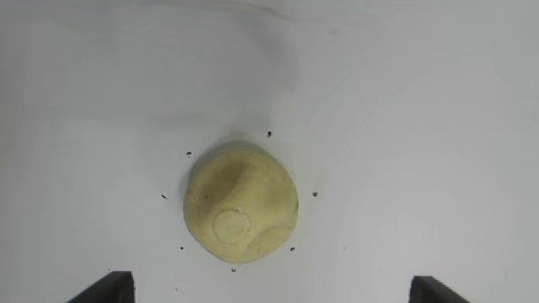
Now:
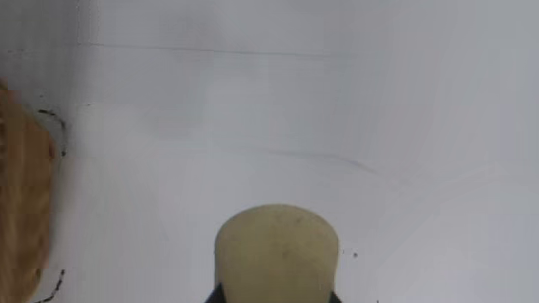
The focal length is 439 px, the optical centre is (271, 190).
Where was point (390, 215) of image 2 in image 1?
[318, 69]
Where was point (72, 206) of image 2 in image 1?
out of view
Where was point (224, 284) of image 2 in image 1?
on the gripper
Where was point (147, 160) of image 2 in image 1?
out of view
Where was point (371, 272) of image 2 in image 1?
[298, 148]
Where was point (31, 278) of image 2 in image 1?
out of view
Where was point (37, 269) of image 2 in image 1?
out of view
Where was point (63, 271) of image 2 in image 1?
out of view
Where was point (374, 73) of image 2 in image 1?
out of view
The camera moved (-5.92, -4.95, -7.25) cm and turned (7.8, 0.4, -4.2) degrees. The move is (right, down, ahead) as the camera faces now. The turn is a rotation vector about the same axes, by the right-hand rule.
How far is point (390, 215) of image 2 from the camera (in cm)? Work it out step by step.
In image 1: (318, 69)
Lens distortion: small
Corrected for the turn = (318, 69) rotated by (-7.8, -0.4, 4.2) degrees = (320, 135)
Disparity in y = 135 − 215 = -80 px
Pixels from centre = 135 − 190 = -55 px
Depth = (focal length × move down − pixels from centre × move ahead) ÷ disparity = (439 × (-4.95) − (-55) × (-7.25)) ÷ (-80) = (-2173.05 − 398.75) ÷ (-80) = -2571.8 ÷ (-80) = 32.1 cm
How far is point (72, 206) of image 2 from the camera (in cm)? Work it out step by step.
In image 1: out of view, so can't triangulate
Depth ≈ 32.5 cm
